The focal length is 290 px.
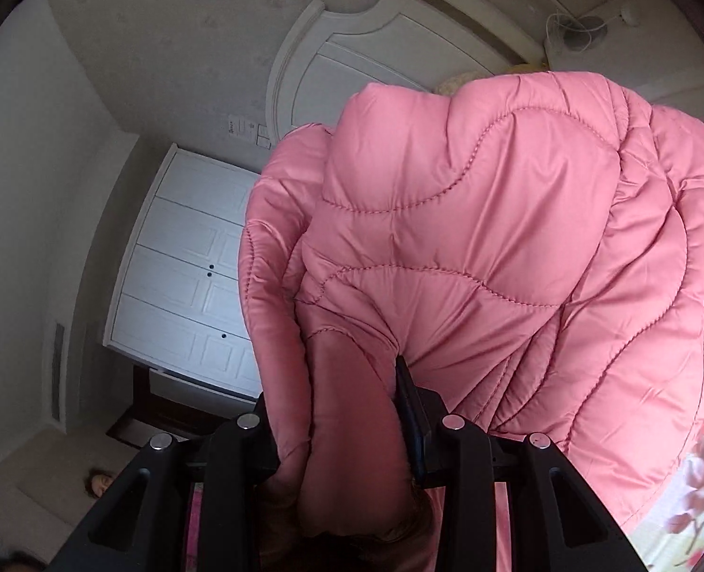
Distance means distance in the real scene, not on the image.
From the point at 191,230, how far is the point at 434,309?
227.3 cm

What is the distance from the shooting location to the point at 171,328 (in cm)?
181.9

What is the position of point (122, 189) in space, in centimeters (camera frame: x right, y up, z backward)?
(-184.2, 80.3, -172.9)

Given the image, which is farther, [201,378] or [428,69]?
[201,378]

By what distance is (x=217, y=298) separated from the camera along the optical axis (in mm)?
2001

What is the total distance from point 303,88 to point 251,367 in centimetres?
184.9

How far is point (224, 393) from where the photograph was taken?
1953 millimetres

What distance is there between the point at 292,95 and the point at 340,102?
227 millimetres

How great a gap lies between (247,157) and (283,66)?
1.169 metres

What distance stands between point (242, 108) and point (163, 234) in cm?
112.5

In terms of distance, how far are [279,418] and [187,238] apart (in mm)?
2266

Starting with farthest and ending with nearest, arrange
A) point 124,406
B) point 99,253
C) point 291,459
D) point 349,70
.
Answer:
point 124,406
point 99,253
point 349,70
point 291,459

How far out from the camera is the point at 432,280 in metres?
0.107

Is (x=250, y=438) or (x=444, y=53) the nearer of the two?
(x=250, y=438)

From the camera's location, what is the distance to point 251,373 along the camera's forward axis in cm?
203.3

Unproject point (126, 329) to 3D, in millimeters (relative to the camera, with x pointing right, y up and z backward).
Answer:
(-1648, -308, -1663)

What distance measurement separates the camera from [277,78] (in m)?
0.994

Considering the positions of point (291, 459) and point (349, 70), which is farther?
point (349, 70)

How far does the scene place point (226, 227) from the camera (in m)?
2.081

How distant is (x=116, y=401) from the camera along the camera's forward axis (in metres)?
1.937

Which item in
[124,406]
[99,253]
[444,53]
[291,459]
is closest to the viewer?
[291,459]

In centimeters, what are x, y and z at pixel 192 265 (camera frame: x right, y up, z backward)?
(-118.2, 16.1, -194.2)

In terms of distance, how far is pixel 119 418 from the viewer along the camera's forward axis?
6.416 feet
